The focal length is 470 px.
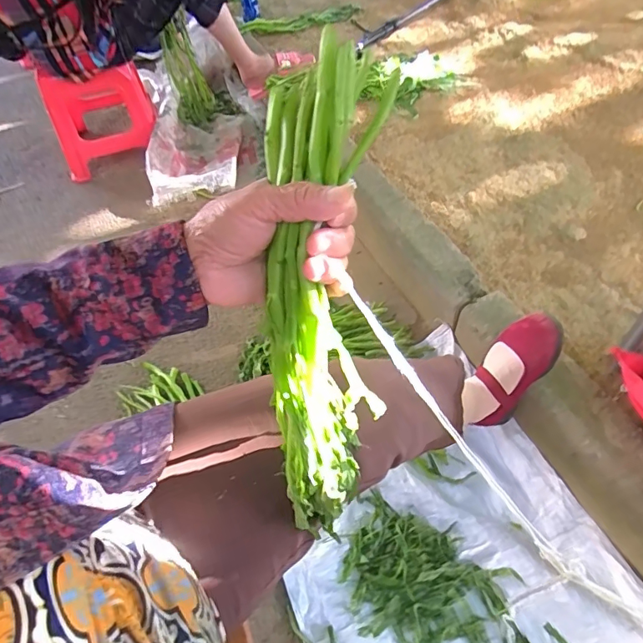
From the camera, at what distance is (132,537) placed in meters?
0.326

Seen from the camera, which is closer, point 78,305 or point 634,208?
point 78,305

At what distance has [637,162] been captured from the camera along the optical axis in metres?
1.146

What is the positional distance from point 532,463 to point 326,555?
1.248ft

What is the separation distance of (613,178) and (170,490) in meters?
1.191

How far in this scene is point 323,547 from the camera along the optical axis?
0.761m

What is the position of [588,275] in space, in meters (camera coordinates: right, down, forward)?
(0.535, -0.093, 0.945)

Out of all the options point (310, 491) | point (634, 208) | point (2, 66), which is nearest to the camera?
point (310, 491)

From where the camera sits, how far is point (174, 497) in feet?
1.349

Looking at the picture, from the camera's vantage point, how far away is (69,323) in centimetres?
29.5

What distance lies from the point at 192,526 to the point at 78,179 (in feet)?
4.473

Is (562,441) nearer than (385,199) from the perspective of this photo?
Yes

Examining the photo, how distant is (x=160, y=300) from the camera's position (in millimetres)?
305

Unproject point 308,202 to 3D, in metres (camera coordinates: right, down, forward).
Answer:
(-0.007, -0.068, 0.271)

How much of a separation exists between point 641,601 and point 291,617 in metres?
0.500

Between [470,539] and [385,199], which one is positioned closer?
[470,539]

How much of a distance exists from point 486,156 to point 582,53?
2.121 feet

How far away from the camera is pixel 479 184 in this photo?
1141 mm

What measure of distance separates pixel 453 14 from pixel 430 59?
0.389 metres

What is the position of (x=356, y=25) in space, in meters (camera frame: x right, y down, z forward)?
(0.135, -1.130, 1.797)

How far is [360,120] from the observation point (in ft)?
4.439

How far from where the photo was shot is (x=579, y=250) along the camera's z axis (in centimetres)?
98.7

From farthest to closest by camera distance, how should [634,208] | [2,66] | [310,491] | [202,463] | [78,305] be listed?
[2,66], [634,208], [202,463], [310,491], [78,305]
